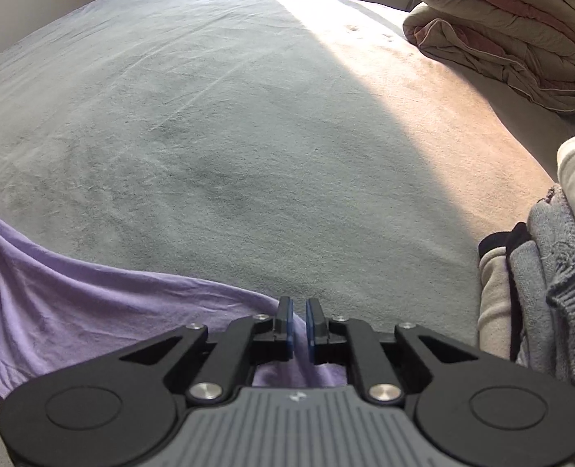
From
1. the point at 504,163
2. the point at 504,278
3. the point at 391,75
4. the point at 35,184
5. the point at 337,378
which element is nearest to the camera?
the point at 337,378

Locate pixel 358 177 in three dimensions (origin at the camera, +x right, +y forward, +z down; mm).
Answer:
(60, 253, -48)

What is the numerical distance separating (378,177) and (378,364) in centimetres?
21.3

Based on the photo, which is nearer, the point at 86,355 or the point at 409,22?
the point at 86,355

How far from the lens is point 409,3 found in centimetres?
146.6

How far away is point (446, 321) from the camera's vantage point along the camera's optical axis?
177mm

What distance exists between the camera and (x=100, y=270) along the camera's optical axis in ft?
0.595

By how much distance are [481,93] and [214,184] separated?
48.3cm

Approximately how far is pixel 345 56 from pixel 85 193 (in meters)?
0.428

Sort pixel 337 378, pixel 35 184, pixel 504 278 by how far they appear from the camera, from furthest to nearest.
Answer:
pixel 35 184
pixel 504 278
pixel 337 378

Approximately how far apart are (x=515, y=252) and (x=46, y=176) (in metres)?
0.402

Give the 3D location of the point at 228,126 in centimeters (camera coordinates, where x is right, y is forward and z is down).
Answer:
(-5.9, 28.8, -10.7)

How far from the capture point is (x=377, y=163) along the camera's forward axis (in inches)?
10.48

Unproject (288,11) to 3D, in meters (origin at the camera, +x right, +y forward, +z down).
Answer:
(-0.002, 0.628, -0.565)

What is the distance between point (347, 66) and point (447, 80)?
0.606 feet

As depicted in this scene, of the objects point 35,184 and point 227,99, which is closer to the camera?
point 35,184

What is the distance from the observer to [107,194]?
22.7 cm

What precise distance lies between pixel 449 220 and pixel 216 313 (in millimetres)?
194

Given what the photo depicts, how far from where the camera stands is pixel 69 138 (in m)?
0.275

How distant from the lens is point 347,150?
0.275 metres

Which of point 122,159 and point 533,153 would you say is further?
point 533,153

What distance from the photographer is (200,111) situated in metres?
0.305

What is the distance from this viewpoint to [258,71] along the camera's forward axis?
1.233ft
